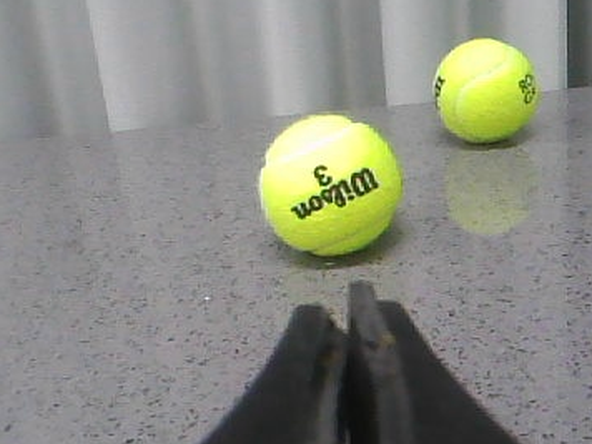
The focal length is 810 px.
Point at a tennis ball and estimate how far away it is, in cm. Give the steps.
Position in the image: (330, 183)
Edge pixels: (260, 185), (401, 185)
Size in pixels = 401 - 260 = 141 px
Actual size ≈ 6.7 cm
Depth = focal length × actual size / size in pixels = 810 × 6.7 / 141 = 38.5 cm
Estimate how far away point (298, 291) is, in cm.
36.7
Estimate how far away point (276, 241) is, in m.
0.42
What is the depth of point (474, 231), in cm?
41.1
